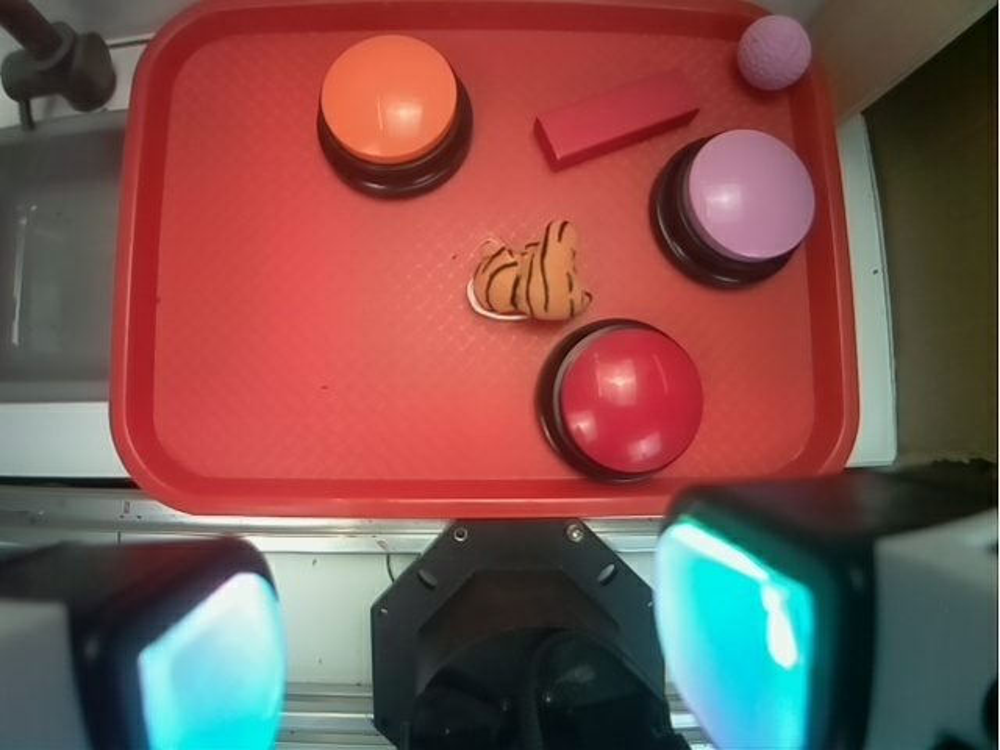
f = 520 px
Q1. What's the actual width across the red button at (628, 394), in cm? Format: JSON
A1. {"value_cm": 7.4}

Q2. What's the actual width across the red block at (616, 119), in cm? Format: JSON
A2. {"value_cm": 3.2}

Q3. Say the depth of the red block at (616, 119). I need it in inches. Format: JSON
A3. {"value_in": 11.1}

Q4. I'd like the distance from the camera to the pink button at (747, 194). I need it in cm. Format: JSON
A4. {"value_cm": 25.8}

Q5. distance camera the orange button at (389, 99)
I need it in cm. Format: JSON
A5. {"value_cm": 25.9}

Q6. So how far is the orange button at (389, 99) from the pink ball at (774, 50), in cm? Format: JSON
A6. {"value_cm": 22.0}

